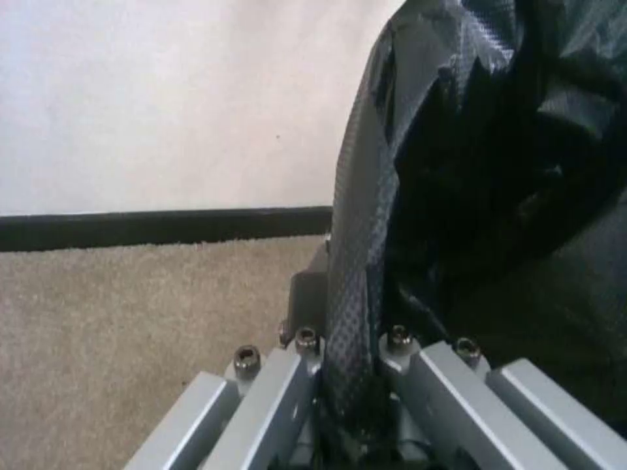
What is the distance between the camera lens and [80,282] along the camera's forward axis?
50.6 cm

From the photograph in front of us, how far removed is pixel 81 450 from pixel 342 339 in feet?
1.490

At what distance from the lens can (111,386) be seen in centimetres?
43.6

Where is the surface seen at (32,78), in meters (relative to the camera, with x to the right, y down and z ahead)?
(-0.337, -0.143, 0.379)

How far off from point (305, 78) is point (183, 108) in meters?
0.177

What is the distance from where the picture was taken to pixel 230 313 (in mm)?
529

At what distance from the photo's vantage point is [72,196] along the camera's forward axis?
488 mm

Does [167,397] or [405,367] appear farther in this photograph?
[167,397]

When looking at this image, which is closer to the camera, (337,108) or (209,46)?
(209,46)

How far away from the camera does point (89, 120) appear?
0.426 metres

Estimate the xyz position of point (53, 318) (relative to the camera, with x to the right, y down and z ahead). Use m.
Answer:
(-0.388, 0.092, 0.469)

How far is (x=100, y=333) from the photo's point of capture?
0.471 m

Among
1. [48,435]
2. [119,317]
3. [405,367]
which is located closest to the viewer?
[405,367]

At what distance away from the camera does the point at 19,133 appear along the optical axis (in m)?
0.415

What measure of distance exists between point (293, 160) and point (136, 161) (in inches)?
9.60

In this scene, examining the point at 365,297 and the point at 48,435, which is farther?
the point at 48,435

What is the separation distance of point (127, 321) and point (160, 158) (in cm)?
19.7

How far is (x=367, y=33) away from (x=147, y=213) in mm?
412

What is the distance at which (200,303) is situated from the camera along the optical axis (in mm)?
528

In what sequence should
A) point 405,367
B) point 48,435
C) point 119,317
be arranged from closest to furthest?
point 405,367
point 48,435
point 119,317

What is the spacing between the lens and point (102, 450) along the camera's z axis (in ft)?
1.295

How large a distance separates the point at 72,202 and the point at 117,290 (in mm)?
123

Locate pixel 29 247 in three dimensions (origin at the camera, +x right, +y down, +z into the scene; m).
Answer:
(-0.463, 0.013, 0.512)
